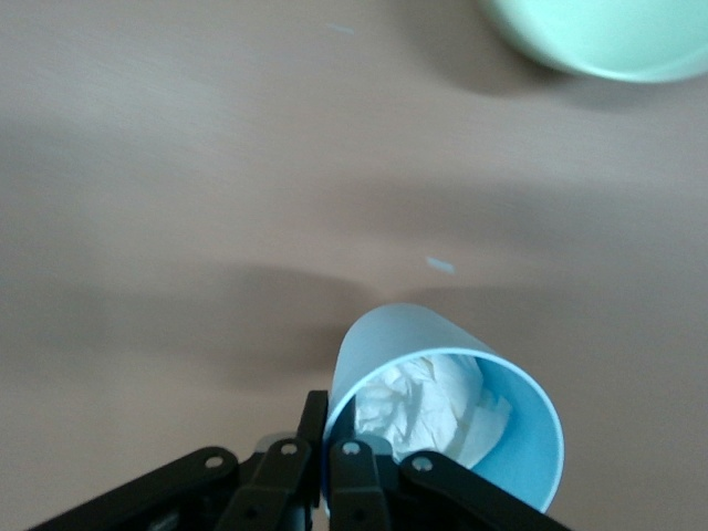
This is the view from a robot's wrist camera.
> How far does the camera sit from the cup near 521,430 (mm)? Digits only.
161
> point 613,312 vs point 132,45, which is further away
point 613,312
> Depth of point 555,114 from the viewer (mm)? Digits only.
226
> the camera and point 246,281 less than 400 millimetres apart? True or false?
true
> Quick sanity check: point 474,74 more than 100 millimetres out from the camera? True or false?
true
